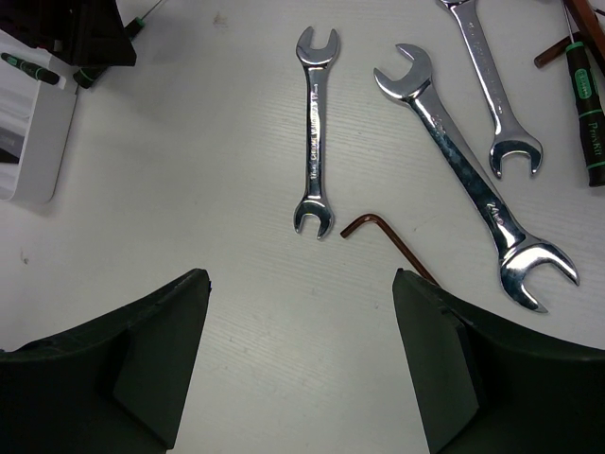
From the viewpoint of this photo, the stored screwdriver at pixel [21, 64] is 42.6 centimetres away.
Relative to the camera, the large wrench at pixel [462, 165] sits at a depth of 27.5 centimetres.
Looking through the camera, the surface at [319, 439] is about 30.8 centimetres away.
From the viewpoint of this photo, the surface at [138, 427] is 8.7 centimetres away.
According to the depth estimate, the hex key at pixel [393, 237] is 29.1 centimetres from the camera.
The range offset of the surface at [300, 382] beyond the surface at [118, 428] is 23.8 centimetres.
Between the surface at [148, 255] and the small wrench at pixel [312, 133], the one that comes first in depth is the small wrench at pixel [312, 133].
